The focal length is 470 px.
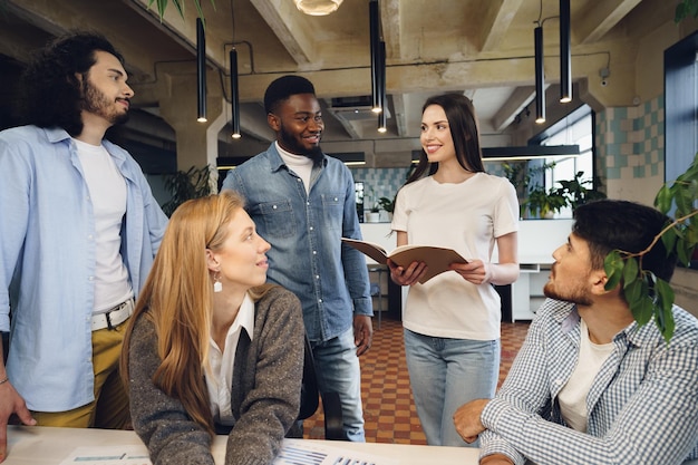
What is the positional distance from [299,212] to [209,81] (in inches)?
192

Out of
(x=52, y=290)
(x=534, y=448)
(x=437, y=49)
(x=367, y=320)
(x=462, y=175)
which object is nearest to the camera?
(x=534, y=448)

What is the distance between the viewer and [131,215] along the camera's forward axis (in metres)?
1.63

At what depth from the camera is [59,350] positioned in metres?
1.40

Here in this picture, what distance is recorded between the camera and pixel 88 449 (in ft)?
3.62

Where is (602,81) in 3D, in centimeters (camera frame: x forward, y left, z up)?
(547, -293, 174)

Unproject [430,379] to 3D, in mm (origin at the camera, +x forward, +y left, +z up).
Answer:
(1633, -283, -508)

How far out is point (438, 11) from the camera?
16.6 feet

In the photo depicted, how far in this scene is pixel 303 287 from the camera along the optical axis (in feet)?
6.08

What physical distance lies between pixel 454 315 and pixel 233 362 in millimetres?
741

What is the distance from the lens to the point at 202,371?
1248 millimetres

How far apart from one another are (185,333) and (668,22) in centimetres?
539

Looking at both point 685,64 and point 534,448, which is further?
point 685,64

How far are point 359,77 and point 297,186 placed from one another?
4.39 metres

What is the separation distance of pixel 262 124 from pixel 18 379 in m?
9.08

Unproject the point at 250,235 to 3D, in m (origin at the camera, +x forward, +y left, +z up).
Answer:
(1.38, 0.29, -0.01)

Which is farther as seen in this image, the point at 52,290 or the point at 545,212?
the point at 545,212

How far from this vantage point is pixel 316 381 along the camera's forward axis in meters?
1.49

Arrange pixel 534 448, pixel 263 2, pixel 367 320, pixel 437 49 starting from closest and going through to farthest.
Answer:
pixel 534 448 → pixel 367 320 → pixel 263 2 → pixel 437 49

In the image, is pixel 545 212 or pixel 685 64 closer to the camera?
pixel 685 64

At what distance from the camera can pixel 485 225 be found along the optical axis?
1.64 m

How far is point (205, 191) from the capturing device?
570cm

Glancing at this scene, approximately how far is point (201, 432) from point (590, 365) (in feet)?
3.15
